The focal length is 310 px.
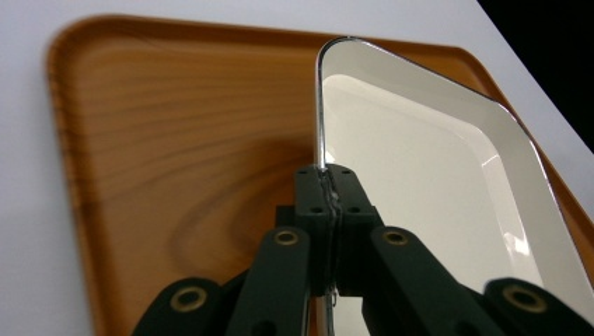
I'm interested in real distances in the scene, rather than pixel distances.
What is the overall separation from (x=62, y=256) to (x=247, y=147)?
0.09 m

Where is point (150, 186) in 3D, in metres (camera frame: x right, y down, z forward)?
(-0.061, 0.008, 0.127)

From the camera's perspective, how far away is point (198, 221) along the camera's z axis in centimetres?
13.0

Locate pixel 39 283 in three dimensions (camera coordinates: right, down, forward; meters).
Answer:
(-0.085, 0.038, 0.100)

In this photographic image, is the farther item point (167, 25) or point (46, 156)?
point (167, 25)

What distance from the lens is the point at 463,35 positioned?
380 mm

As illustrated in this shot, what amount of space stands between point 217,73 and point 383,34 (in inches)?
7.34

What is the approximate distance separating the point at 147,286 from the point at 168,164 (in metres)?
0.05

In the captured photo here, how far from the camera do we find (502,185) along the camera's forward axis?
17.6cm

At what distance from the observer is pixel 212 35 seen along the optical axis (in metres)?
0.17

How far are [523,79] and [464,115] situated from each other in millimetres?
318

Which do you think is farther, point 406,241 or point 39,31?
point 39,31

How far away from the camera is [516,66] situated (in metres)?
0.42

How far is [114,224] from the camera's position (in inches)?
4.52

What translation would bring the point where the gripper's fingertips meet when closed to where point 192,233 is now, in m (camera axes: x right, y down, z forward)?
(-0.053, 0.020, 0.013)

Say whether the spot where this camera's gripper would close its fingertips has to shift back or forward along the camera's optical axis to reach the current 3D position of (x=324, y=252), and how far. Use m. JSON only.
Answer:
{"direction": "back", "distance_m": 0.040}

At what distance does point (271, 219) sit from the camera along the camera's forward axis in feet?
0.48

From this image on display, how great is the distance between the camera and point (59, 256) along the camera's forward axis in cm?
10.6

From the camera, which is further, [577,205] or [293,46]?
[577,205]

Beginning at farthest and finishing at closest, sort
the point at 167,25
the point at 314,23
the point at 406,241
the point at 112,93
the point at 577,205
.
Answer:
the point at 577,205 → the point at 314,23 → the point at 167,25 → the point at 112,93 → the point at 406,241

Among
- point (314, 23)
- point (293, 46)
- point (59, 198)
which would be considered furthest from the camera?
point (314, 23)

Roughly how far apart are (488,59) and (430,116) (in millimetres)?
283

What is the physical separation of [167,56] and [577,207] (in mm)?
365

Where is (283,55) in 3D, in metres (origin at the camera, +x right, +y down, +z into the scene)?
(-0.009, -0.076, 0.204)

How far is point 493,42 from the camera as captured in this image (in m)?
0.42

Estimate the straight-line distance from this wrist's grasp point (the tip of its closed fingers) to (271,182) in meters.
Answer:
0.05

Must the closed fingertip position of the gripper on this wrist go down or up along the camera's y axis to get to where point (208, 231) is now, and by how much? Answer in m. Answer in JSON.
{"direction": "down", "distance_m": 0.020}
